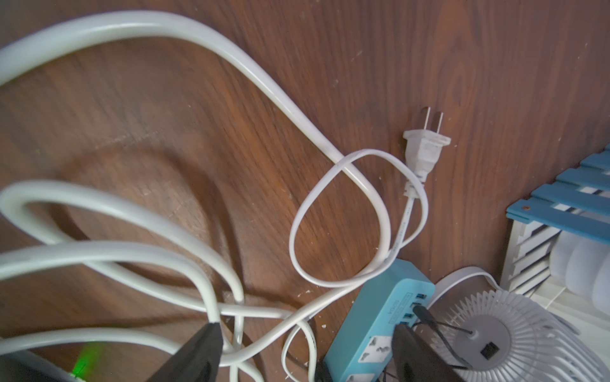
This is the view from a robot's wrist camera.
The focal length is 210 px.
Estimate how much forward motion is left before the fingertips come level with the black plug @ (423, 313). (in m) Approximately 0.071 metres.
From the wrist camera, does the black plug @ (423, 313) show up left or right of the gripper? Confirmed: right.
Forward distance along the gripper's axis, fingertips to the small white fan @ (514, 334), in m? Close to 0.064 metres.
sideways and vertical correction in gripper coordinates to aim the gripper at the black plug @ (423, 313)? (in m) You'd move 0.112 metres right and 0.093 metres down.
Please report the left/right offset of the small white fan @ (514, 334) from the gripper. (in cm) About 20.1 centimetres right, I think.
